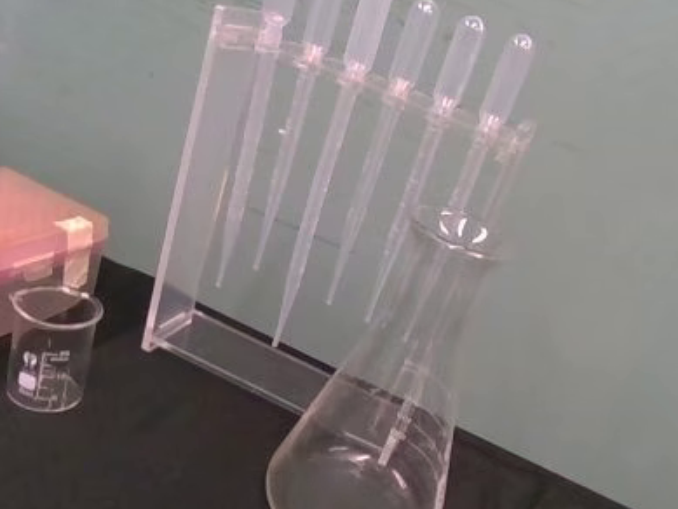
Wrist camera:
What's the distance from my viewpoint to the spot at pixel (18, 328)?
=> 0.31 m
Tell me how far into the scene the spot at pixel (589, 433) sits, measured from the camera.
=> 0.63 m
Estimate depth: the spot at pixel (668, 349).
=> 0.59 m
